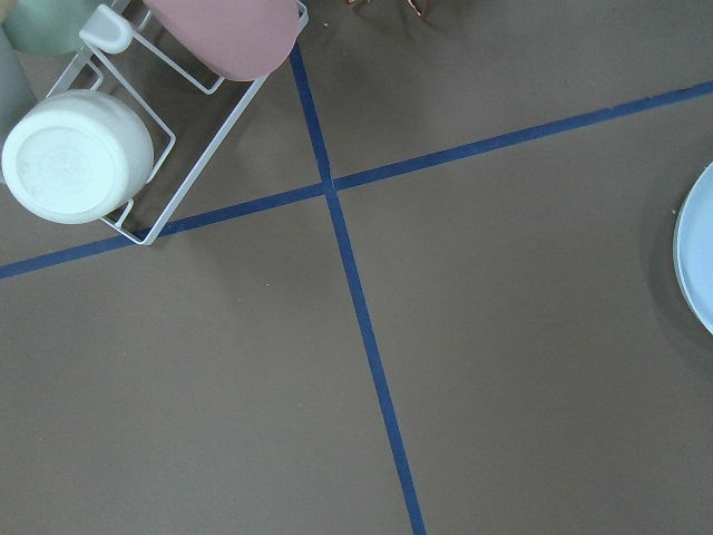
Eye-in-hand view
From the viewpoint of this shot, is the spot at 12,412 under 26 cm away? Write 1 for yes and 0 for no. 0
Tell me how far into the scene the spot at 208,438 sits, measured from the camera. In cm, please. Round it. ~41 cm
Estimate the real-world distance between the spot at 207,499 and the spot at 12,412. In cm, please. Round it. ~17 cm
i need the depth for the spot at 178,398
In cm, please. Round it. ~41 cm
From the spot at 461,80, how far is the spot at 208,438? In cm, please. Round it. ~35 cm
